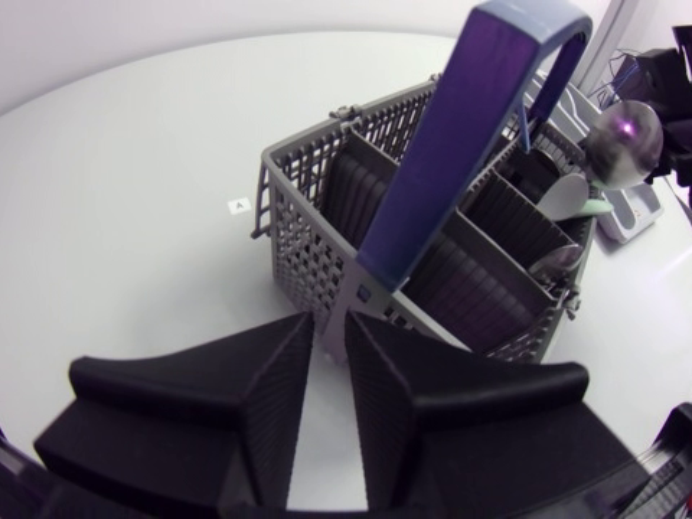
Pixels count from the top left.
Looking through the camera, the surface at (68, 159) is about 0.256m away.
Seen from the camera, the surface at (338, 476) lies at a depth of 0.173m.
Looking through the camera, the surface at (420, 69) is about 0.471m away.
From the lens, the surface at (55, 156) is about 0.253m away.
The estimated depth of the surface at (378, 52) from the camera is 0.481m.
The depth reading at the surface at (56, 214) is 0.221m.
